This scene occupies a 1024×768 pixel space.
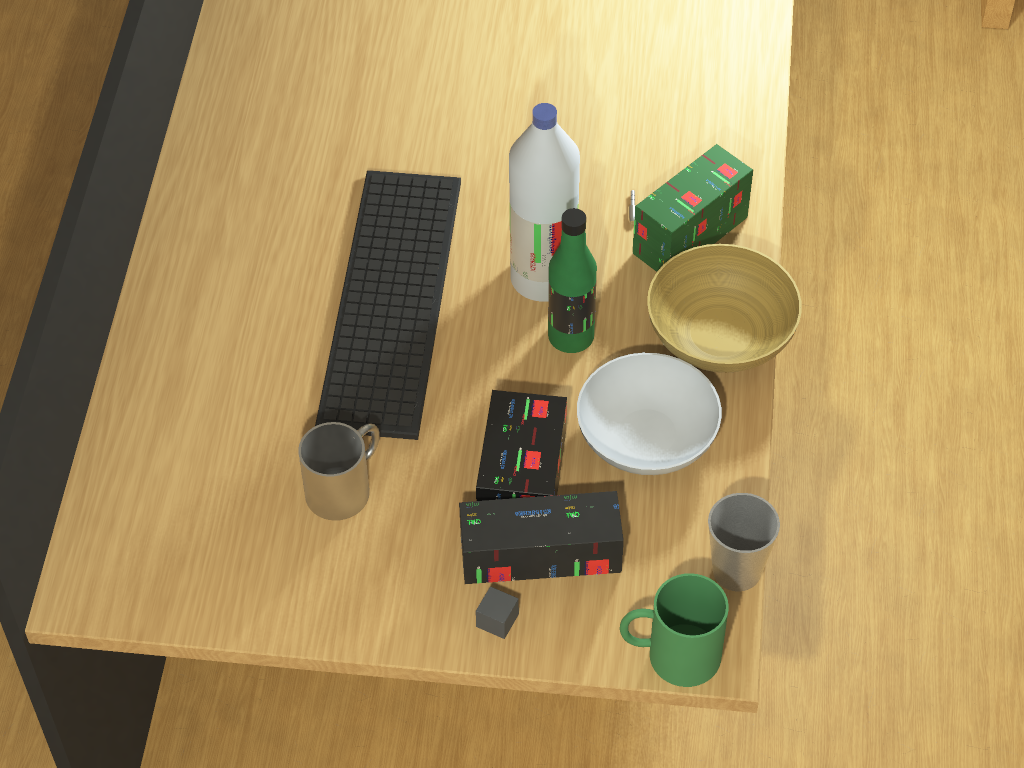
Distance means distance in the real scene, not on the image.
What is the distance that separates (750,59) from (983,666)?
0.989 m

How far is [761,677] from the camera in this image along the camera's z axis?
327.2 centimetres

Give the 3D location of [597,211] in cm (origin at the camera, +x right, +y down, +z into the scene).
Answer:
(11.6, -23.4, 292.3)

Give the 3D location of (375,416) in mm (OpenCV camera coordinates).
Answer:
(-171, 41, 2700)

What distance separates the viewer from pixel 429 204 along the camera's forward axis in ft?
9.546

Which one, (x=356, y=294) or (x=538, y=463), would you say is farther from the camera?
(x=356, y=294)

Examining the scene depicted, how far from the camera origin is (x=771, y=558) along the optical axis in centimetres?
339.9

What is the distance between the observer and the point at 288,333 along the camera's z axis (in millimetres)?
2801

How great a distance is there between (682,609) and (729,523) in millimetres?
124

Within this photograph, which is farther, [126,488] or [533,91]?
[533,91]

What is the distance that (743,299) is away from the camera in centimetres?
281.7

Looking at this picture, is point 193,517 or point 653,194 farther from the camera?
point 653,194

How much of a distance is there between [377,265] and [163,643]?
0.606 meters

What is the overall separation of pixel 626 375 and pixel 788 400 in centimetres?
91.6

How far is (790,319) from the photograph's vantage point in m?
2.762

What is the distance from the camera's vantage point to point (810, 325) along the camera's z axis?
3677 millimetres

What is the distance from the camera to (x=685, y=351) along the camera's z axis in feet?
9.073
